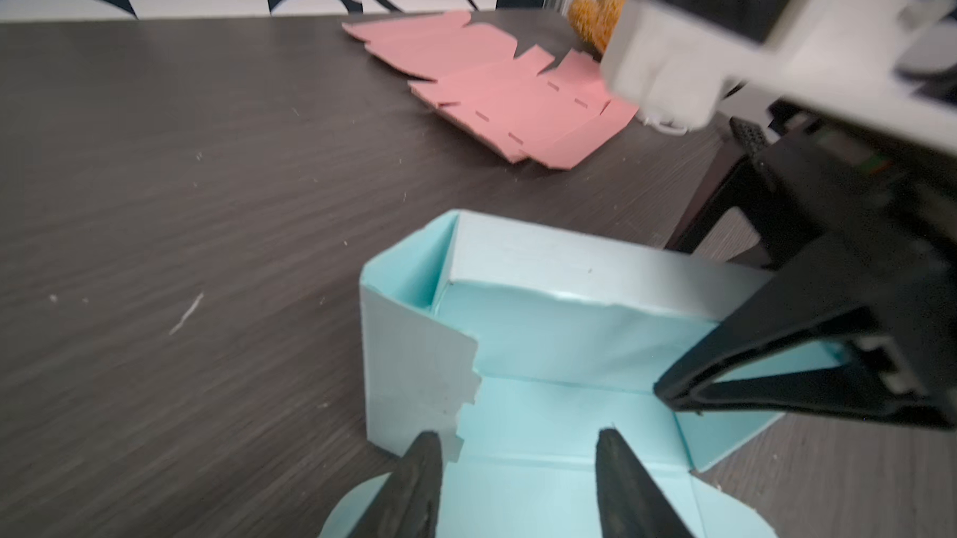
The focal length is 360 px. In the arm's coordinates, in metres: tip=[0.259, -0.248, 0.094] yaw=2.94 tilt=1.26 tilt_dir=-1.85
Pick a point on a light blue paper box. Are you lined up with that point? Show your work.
Light blue paper box: pixel (553, 379)
Where the gripper would land if lowered vertically: (465, 523)
Error right in the picture ≈ 0.040 m
Error up in the picture ≈ 0.057 m
Picture right, in the arm's axes = (cos(yaw), sin(yaw)) = (cos(2.94), sin(2.94)) = (-0.980, 0.200)
Picture up, in the arm's axes = (-sin(yaw), cos(yaw)) = (-0.200, -0.980)
Move = error right × picture right + error up × picture up = 0.040 × (-0.980, 0.200) + 0.057 × (-0.200, -0.980) = (-0.051, -0.048) m
Goal = tip + move = (0.259, -0.248) + (-0.051, -0.048) = (0.208, -0.296) m
Length of the move = √((-0.051)² + (-0.048)²) = 0.070 m
Lined up (within 0.02 m)? 0.070 ≥ 0.02, so no
